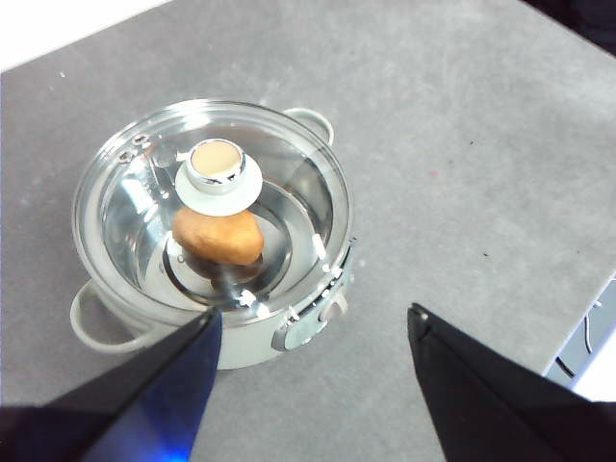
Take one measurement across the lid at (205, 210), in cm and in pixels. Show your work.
True size: about 24.0 cm
Endpoints: (74, 207), (350, 215)
Size in the image = sqrt((350 - 74)^2 + (215 - 207)^2) = 276 px
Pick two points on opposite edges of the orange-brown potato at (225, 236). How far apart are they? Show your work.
True size: about 8.7 cm
Endpoints: (173, 234), (262, 238)
Size in the image = sqrt((262 - 173)^2 + (238 - 234)^2) = 89 px
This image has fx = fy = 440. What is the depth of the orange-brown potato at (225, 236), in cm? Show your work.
Depth = focal length * true size / size in the image = 440 * 8.7 / 89 = 43.0 cm
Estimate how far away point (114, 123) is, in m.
0.603
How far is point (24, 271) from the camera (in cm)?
48.7
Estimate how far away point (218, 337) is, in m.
0.127
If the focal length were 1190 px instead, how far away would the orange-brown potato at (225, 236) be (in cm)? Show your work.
Depth = focal length * true size / size in the image = 1190 * 8.7 / 89 = 116.3 cm
